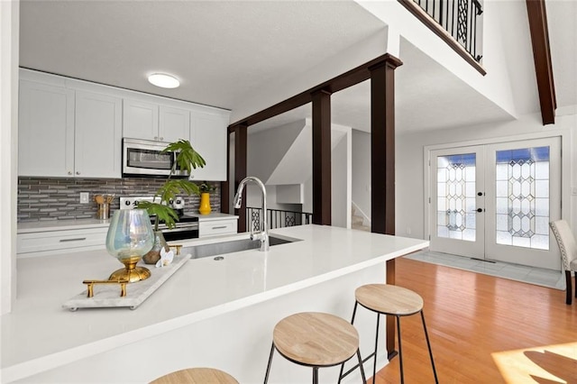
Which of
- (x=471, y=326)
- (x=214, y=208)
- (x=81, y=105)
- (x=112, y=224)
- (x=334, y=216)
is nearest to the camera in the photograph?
(x=112, y=224)

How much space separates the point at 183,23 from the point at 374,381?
2.65 metres

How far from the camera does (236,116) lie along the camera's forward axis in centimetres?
378

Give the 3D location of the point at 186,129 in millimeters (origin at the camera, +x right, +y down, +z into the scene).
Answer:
(-1360, -833, 3551)

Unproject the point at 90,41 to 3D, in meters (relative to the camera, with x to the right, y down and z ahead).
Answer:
(-1.54, -1.17, 2.07)

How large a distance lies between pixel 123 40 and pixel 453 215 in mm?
5292

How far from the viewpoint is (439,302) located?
2.85m

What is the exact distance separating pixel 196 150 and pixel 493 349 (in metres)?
3.74

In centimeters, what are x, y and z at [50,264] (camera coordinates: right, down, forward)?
(-101, 31, 113)

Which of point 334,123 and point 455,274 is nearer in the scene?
point 455,274

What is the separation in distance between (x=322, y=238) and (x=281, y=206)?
4.29 m

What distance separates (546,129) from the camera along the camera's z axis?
3.78 meters

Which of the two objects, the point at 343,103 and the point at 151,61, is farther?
the point at 343,103

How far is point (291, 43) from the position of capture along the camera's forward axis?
6.95ft

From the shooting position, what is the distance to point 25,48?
2.17m

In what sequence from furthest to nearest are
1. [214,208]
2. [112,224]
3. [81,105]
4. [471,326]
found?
1. [214,208]
2. [81,105]
3. [471,326]
4. [112,224]

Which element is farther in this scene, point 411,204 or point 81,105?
point 411,204

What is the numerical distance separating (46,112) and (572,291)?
5.78 metres

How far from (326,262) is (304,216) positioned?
456 centimetres

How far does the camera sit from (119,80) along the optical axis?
2830mm

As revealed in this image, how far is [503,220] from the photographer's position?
13.9 feet

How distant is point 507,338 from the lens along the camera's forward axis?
2.19 meters

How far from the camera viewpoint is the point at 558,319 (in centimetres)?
248
